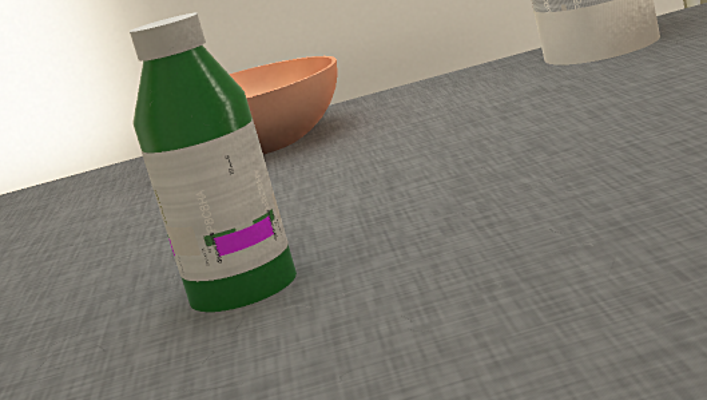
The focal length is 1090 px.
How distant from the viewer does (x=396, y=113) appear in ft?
2.569

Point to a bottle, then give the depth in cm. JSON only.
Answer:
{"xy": [207, 170], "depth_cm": 46.3}

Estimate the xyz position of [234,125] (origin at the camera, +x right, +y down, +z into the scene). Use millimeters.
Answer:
(-51, -32, 467)

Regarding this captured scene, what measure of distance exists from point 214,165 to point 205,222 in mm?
26

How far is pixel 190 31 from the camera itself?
462mm

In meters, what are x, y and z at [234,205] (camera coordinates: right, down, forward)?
(-0.051, 0.002, 0.470)

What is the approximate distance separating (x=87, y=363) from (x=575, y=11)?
1.501ft

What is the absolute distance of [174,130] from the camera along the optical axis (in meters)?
0.458

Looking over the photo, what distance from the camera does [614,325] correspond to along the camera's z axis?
1.207 ft

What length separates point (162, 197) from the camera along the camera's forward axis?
475 mm

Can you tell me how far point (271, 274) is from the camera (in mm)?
483

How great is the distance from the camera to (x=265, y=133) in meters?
0.732

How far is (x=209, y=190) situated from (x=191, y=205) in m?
0.010

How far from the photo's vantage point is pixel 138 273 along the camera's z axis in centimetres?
56.9
